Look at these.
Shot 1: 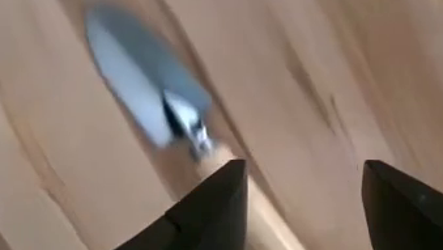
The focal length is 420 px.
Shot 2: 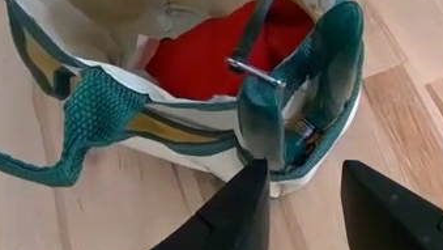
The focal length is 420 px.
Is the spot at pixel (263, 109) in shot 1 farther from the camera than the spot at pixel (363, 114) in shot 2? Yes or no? no
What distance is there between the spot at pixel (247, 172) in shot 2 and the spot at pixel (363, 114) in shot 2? 21.7 cm
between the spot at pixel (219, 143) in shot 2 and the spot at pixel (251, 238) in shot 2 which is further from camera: the spot at pixel (219, 143) in shot 2
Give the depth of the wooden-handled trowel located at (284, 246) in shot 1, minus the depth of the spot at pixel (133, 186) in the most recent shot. -10.9 cm
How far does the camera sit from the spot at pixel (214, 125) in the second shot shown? 16.0 cm
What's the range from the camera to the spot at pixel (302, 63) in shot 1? 18.3 cm
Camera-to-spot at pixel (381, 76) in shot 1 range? 17.7 cm
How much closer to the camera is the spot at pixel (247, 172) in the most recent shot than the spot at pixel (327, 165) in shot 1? 9.5 cm
